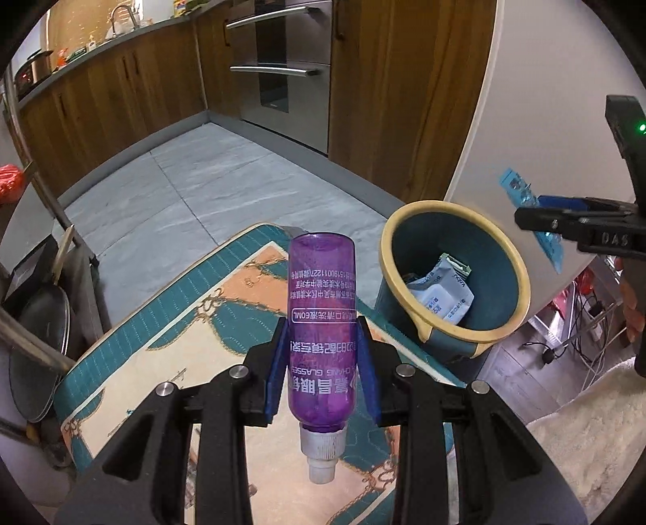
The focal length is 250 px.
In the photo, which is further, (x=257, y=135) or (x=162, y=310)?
(x=257, y=135)

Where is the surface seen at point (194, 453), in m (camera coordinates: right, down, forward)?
(-0.140, 0.210, 0.190)

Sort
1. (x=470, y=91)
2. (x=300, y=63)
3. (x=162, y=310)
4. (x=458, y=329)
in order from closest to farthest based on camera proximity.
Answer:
(x=458, y=329) < (x=162, y=310) < (x=470, y=91) < (x=300, y=63)

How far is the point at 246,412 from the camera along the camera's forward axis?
0.207ft

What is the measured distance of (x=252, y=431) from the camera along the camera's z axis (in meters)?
0.216

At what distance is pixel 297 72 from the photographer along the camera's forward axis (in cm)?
56.2

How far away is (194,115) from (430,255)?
154.9cm

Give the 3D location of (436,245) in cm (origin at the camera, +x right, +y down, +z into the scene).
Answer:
(23.1, -3.8, 45.6)

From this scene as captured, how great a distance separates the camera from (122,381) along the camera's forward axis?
0.226 m

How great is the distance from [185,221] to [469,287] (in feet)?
2.744

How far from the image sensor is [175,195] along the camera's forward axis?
2.741 feet

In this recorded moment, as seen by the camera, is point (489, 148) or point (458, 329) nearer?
point (458, 329)

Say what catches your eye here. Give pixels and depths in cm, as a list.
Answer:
- pale crumpled packet [442, 293]: 44.5 cm
- patterned rug [170, 323]: 28.4 cm
- purple bottle [322, 323]: 9.9 cm

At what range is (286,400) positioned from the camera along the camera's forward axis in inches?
9.42

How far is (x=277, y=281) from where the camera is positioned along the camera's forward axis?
0.327 meters

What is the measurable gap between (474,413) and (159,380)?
12.71 inches

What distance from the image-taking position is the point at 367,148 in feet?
2.061

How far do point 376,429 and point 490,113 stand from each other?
0.457m
